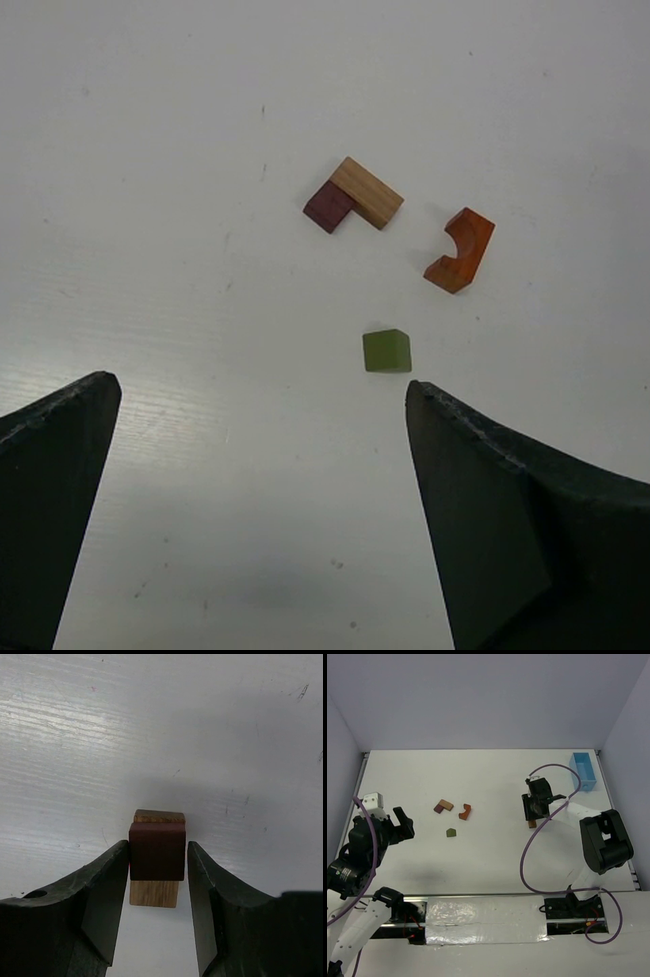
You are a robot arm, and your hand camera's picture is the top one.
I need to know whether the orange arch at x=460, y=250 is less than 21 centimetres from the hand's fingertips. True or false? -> false
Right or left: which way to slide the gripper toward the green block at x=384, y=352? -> I'm going with right.
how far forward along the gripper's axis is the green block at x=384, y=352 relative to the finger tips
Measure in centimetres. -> Approx. 16.0 centimetres.
